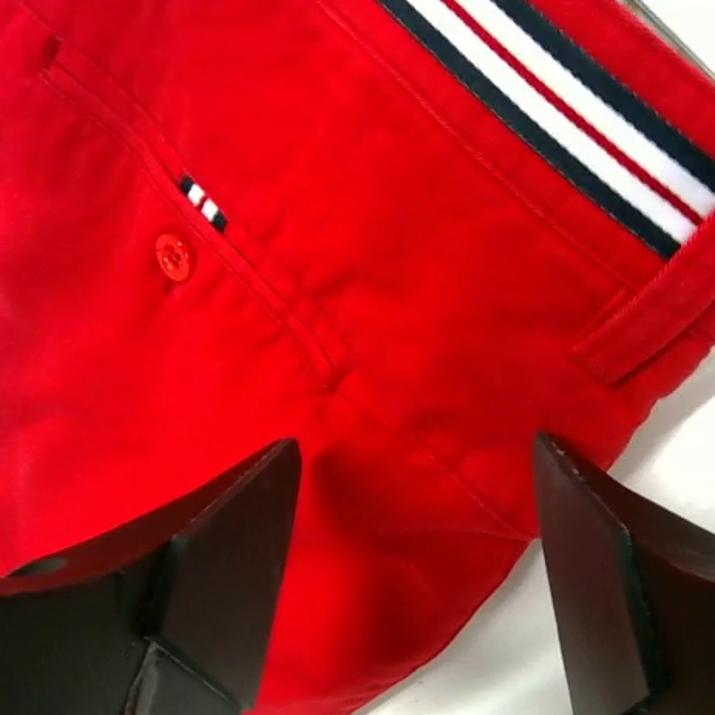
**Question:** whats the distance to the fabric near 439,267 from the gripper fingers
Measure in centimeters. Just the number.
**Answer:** 4.5

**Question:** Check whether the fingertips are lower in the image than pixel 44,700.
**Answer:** no

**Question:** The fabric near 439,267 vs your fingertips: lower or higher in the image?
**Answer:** higher

